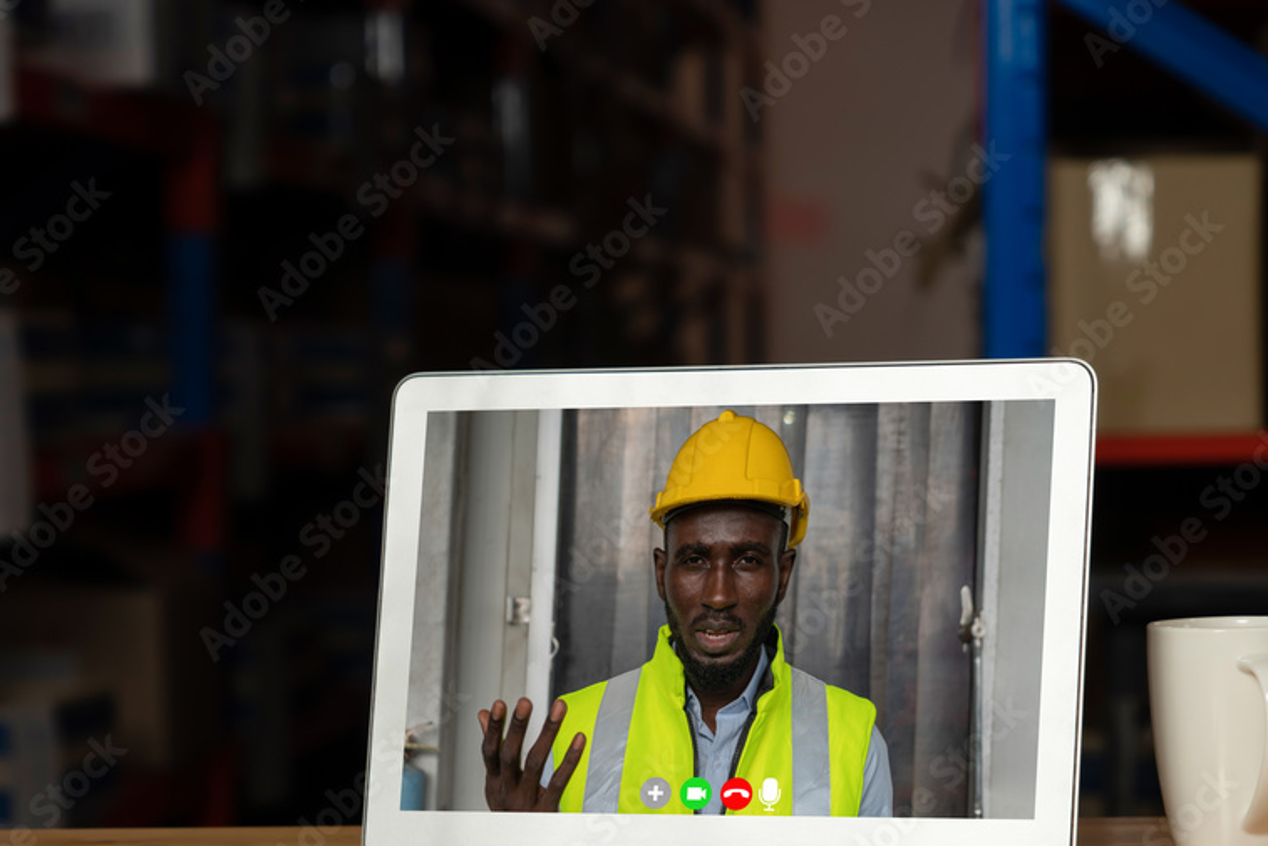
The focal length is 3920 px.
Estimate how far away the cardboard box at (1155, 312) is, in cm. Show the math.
Opposite edges: (1155, 155), (1155, 433)
True size: about 20.1 cm
Apparent size = 433 - 155 = 278 px
Depth = focal length * true size / apparent size = 3920 * 20.1 / 278 = 283.4 cm
